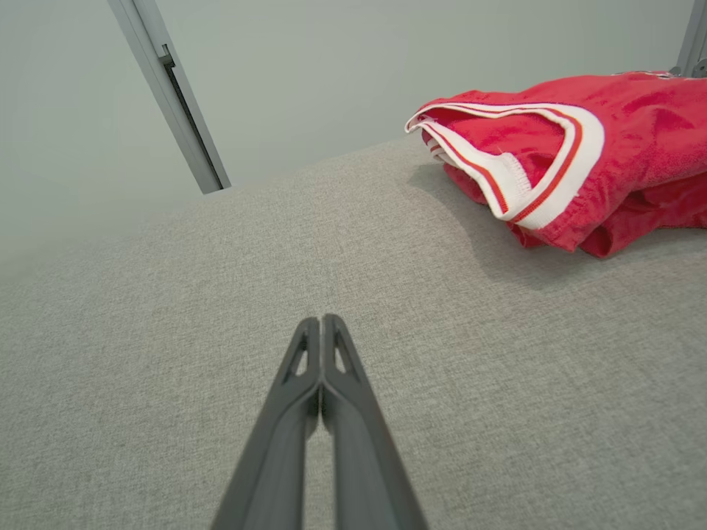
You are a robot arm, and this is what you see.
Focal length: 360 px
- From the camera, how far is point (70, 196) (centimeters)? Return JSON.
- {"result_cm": 66.8}
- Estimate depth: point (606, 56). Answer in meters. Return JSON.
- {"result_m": 0.756}
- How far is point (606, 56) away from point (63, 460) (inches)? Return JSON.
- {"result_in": 40.0}
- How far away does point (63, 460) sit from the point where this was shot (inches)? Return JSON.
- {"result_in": 6.5}
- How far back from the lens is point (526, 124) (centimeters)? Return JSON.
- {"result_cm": 24.0}
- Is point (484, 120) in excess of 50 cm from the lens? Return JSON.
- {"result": false}
